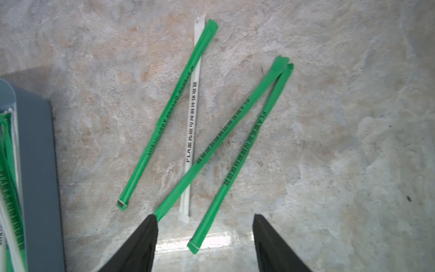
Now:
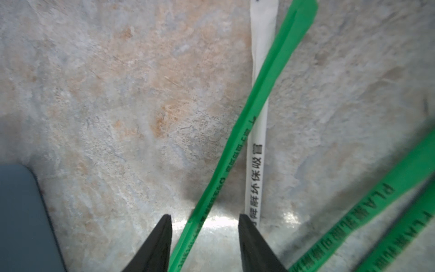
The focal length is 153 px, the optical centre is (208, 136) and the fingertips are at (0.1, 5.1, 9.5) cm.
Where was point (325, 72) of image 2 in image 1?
[224, 54]
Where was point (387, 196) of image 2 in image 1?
[247, 103]
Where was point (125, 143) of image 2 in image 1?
[123, 85]
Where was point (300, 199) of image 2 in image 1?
[216, 113]
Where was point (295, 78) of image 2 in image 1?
[213, 56]
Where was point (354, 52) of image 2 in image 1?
[235, 47]
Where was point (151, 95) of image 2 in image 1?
[143, 59]
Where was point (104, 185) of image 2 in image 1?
[104, 111]
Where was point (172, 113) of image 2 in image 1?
[153, 69]
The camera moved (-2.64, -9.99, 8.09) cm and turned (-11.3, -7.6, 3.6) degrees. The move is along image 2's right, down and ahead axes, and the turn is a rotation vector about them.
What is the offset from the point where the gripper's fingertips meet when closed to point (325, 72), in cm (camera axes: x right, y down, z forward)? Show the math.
Match in image 1: (224, 54)
Lens distortion: small
Without the rotation = (224, 54) rotated by (11.3, 7.6, -3.6) degrees = (242, 6)
Shift in x = 242 - 325 = -83 px
Pixels from centre = 242 - 208 = 34 px
Depth = (focal length * move right - pixels from centre * move ahead) / shift = (153 * (-2.64) - 34 * 8.09) / (-83) = (-403.92 - 275.06) / (-83) = -678.98 / (-83) = 8.2 cm
Right of the camera ~ 6.3 cm
Down from the camera ~ -3.2 cm
Offset = (right, down, depth) - fingertips = (6.3, -3.2, 8.2) - (0.1, 5.1, 9.5) = (6.2, -8.3, -1.3) cm
Between the fingers? no
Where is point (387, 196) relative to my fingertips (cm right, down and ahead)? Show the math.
Match in image 1: (247, 103)
Lens distortion: small
Without the rotation = (247, 103) rotated by (11.3, 7.6, -3.6) degrees = (270, 64)
Shift in y = 64 - 196 = -132 px
Pixels from centre = 64 - 136 = -72 px
Depth = (focal length * move down - pixels from centre * move ahead) / shift = (153 * (-9.99) - (-72) * 8.09) / (-132) = (-1528.47 - (-582.48)) / (-132) = -945.99 / (-132) = 7.2 cm
Right of the camera ~ 8.5 cm
Down from the camera ~ 2.6 cm
Offset = (right, down, depth) - fingertips = (8.5, 2.6, 7.2) - (0.1, 5.1, 9.5) = (8.4, -2.5, -2.3) cm
Between the fingers? no
